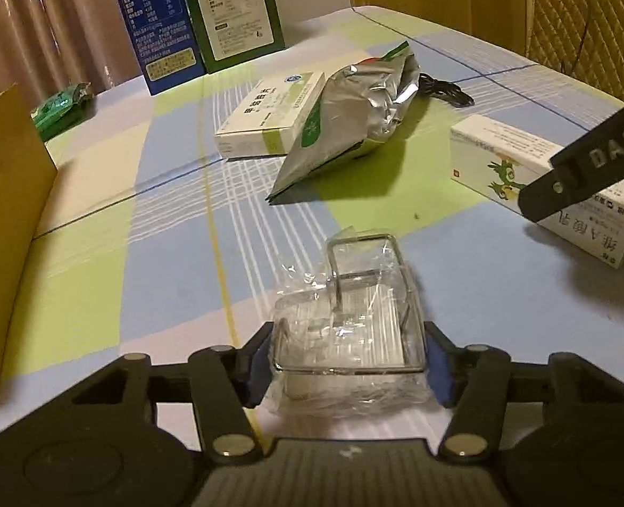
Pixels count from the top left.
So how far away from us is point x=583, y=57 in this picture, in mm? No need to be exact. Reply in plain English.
Roughly 624 mm from the viewpoint.

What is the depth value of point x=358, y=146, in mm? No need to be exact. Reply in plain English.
Depth: 243 mm.

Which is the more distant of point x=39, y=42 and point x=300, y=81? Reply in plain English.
That would be point x=39, y=42.

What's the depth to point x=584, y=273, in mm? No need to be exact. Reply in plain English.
168 mm.

